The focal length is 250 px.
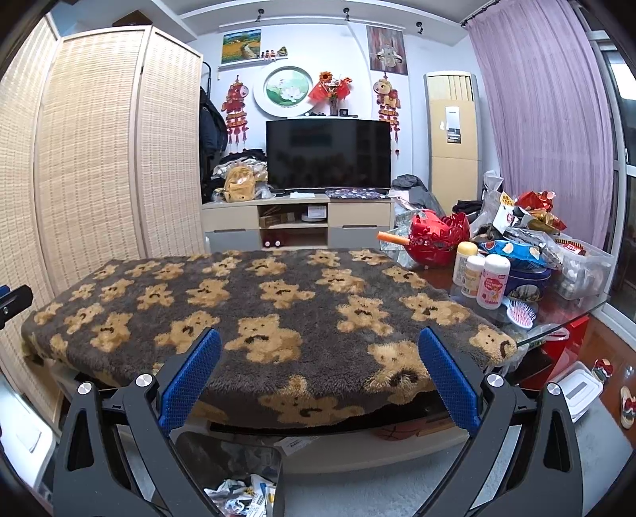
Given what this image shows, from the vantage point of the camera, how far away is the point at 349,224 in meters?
1.782

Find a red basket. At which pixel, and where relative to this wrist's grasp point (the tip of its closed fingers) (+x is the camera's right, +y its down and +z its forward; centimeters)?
[433,238], offset (30.4, -9.6, 46.4)

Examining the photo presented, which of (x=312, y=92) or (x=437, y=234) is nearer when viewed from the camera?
(x=437, y=234)

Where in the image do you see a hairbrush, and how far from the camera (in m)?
(521, 312), 0.358 m

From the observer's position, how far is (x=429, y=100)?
1.634 metres

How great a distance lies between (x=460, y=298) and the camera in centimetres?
47.3

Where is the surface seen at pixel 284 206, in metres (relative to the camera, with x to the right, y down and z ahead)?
(-0.262, -0.433, 1.886)

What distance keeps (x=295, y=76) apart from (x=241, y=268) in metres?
2.144

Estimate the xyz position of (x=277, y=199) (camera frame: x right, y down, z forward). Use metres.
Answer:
(-0.300, -0.468, 1.780)

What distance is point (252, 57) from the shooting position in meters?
1.720

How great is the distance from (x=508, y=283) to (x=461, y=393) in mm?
520

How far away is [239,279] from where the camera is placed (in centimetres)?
57.7

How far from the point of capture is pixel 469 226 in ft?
1.923

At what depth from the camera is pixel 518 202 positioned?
23.70 inches

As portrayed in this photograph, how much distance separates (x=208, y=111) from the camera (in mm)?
1708

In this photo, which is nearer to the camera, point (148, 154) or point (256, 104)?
point (148, 154)

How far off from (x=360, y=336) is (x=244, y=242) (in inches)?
62.86

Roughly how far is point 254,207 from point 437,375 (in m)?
1.785

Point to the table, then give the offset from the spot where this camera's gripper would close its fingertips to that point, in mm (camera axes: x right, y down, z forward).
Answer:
(278, 310), offset (-73, 54, 310)

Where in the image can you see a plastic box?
(584, 271)

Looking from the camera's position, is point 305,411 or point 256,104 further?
point 256,104
